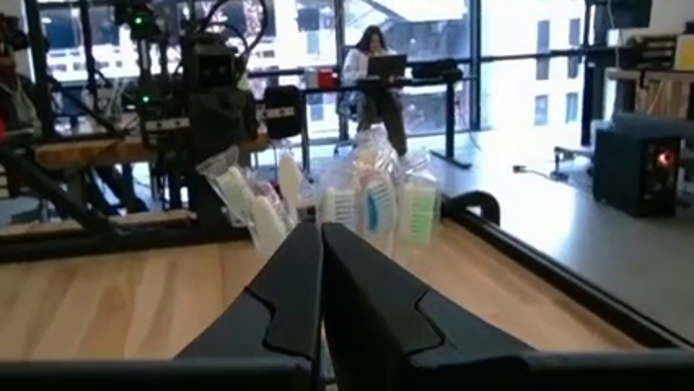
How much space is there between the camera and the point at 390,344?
0.216 ft

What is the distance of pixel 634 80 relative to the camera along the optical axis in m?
3.708

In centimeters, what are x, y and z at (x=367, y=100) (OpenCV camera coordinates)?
(14.5, -72.5, 404.3)

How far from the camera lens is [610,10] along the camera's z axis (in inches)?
156.61

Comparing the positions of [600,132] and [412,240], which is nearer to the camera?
[412,240]

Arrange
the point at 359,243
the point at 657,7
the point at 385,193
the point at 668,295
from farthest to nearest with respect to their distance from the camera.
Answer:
the point at 657,7 > the point at 668,295 > the point at 385,193 > the point at 359,243

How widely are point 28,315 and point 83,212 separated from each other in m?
0.189

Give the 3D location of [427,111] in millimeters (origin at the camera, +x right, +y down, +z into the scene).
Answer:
(675, -723, 4633)

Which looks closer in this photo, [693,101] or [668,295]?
[668,295]

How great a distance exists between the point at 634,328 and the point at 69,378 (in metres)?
0.550

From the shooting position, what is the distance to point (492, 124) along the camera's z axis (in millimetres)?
4853

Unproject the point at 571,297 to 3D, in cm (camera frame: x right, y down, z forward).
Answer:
(22.5, 10.2, 58.0)

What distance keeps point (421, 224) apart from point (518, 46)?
4851 mm

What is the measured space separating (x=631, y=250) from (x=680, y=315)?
638 millimetres

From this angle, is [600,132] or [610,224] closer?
[610,224]

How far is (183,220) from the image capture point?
2.546 feet

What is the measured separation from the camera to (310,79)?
13.992 feet

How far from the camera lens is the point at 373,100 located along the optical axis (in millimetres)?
4058

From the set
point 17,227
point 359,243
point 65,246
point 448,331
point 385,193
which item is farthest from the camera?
point 17,227

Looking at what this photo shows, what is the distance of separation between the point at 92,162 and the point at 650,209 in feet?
9.827

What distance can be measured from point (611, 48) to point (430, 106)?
54.20 inches

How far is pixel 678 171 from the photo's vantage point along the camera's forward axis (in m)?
3.210

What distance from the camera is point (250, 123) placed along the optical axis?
0.560 metres
